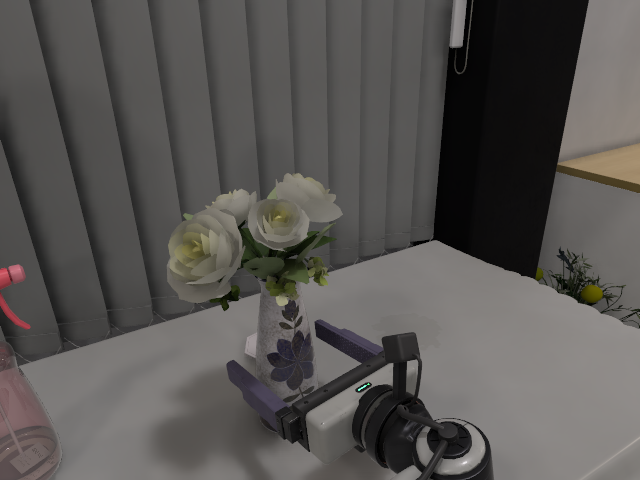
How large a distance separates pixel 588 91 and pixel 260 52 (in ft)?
3.756

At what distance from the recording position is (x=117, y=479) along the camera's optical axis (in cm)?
53.7

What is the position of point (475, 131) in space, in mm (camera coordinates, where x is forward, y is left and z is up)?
(1016, -338, 236)

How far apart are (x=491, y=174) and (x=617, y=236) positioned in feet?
1.966

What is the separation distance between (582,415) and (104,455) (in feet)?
1.983

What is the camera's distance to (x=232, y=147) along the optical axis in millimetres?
861

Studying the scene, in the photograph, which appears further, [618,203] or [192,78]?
[618,203]

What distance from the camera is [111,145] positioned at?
74.9cm

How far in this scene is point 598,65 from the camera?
1.442m

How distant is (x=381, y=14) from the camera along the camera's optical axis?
3.006ft

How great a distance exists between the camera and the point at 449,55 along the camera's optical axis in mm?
1030

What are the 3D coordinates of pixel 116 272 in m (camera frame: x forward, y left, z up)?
(0.835, 0.363, -0.058)

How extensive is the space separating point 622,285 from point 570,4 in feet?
2.625

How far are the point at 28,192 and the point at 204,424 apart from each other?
0.452 m

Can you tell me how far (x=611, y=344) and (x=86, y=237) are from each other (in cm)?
86.7

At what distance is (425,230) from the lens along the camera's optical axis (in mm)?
1190

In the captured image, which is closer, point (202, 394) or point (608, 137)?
point (202, 394)

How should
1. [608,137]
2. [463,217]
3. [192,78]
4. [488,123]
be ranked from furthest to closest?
1. [608,137]
2. [463,217]
3. [488,123]
4. [192,78]

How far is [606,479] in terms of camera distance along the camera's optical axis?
536 millimetres

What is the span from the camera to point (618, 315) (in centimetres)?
143.1

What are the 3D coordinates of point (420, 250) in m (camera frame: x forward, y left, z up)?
(1.060, -0.228, -0.024)

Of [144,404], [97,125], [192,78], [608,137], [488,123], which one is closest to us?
[144,404]

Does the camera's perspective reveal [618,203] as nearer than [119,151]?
No
